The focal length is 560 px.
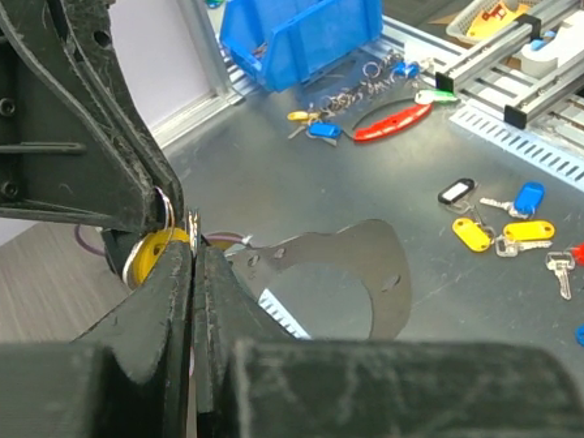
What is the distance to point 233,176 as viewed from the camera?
0.800 m

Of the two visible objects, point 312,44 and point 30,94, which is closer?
point 30,94

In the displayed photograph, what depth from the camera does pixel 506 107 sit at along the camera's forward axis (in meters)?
0.748

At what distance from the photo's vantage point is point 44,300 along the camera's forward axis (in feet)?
2.376

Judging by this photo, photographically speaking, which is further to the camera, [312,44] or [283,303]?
[312,44]

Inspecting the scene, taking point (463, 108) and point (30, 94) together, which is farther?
point (463, 108)

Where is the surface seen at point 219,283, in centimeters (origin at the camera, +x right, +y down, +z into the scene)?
(-1.4, 1.3, 11.1)

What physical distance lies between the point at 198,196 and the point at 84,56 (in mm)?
610

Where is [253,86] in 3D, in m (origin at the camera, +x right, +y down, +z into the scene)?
(-0.066, -0.220, 0.926)

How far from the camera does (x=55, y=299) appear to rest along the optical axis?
2.373 feet

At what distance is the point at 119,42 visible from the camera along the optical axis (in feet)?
2.586

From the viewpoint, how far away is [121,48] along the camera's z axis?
0.799 metres

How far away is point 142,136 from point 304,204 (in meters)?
0.573

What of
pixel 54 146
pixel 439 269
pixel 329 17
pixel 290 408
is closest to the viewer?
pixel 290 408

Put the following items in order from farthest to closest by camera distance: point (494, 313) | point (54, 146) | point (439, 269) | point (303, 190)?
point (303, 190)
point (439, 269)
point (494, 313)
point (54, 146)

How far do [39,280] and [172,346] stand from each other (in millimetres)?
748

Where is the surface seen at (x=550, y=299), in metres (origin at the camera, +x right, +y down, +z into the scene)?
(0.247, 0.076, 0.599)

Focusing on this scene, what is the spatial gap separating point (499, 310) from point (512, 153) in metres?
0.221

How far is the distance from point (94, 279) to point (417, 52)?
0.584m

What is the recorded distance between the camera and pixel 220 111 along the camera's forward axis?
90.6 centimetres

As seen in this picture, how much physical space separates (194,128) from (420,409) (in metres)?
0.887

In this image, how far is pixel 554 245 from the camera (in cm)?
63.7

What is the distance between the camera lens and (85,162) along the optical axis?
0.173 meters
